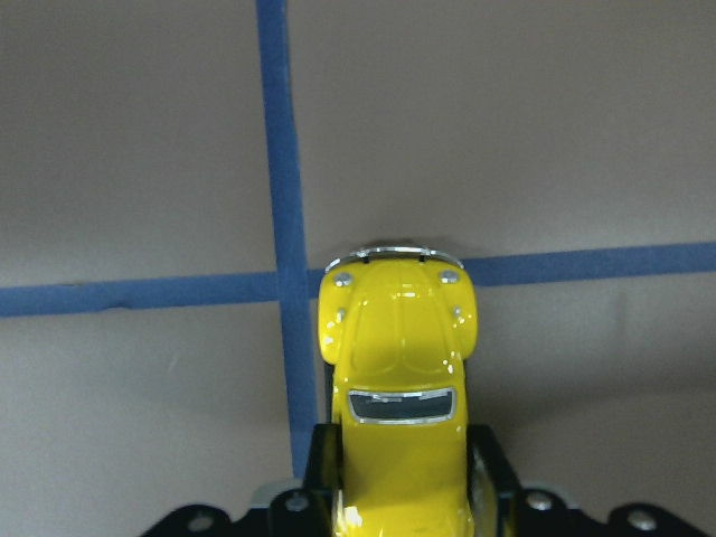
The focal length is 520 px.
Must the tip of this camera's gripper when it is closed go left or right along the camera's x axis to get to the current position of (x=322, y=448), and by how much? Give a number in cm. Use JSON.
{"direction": "left", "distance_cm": 2.3}

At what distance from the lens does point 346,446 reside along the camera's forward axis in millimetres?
140

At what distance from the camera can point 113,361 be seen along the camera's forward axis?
0.586ft

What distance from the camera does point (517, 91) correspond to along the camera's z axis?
0.16m

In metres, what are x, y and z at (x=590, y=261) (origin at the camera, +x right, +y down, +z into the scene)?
(0.076, -0.002, 0.172)

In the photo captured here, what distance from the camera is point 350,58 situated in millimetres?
163

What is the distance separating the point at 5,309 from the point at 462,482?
6.26 inches

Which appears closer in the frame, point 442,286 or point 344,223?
point 442,286

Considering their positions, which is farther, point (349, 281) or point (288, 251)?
point (288, 251)

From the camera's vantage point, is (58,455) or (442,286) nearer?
(442,286)

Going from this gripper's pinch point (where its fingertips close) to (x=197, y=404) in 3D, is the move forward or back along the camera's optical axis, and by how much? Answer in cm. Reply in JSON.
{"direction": "forward", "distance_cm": 1.9}

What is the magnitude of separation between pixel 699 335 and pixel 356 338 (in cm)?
11.6

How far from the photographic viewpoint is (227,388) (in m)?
0.18

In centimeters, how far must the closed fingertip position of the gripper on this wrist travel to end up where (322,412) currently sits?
3.4

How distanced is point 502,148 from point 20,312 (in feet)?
0.56

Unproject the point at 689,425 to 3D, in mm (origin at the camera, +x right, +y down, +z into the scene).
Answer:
(111, 54, 176)

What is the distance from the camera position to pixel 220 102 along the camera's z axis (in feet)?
0.55

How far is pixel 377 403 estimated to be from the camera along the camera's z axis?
142 mm

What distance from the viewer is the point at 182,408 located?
180mm

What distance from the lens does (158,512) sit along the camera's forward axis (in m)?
0.18

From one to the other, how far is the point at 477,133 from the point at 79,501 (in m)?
0.19

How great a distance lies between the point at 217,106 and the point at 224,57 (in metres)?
0.02

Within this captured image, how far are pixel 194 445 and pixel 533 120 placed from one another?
0.519 ft

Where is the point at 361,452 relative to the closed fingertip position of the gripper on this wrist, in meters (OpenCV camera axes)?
(-0.012, -0.009, -0.021)

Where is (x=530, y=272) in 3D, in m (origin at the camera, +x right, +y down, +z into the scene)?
(0.056, 0.002, 0.172)
